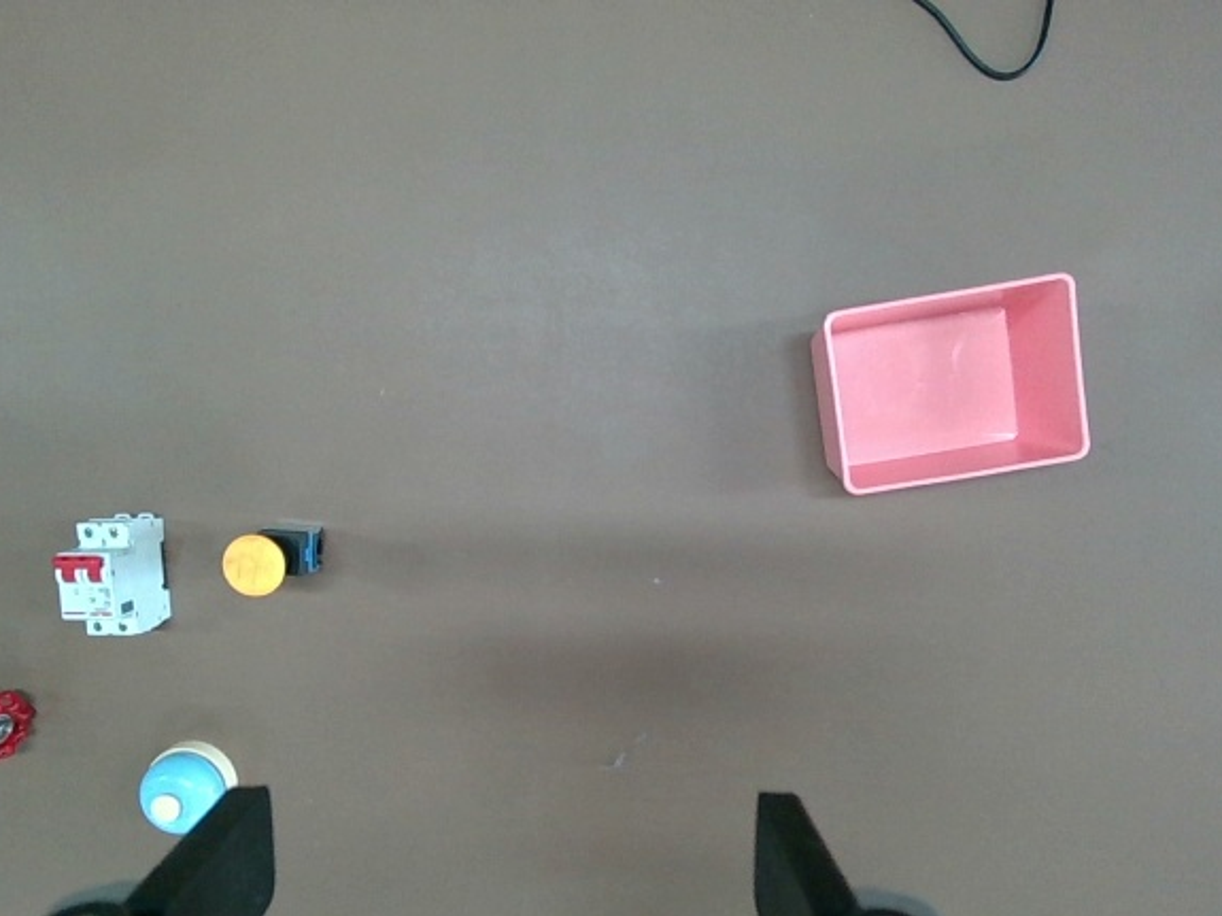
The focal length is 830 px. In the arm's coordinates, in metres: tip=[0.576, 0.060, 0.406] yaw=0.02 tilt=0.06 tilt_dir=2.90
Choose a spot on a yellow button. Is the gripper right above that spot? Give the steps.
Yellow button: pixel (253, 562)
Spot straight below the gripper: (591, 540)
Error right in the image ≈ -0.206 m
Error up in the image ≈ -0.003 m
Image right, in the arm's axes = (cos(yaw), sin(yaw)) = (cos(0.02), sin(0.02)) = (1.000, 0.020)
Image up, in the arm's axes = (-sin(yaw), cos(yaw)) = (-0.020, 1.000)
Move = error right × image right + error up × image up = -0.206 × (1.000, 0.020) + (-0.003) × (-0.020, 1.000) = (-0.206, -0.007) m
Target = tip + move = (0.576, 0.060) + (-0.206, -0.007) = (0.370, 0.053) m
Length of the move = √((-0.206)² + (-0.007)²) = 0.206 m
Lined up (within 0.02 m)? 0.206 ≥ 0.02, so no
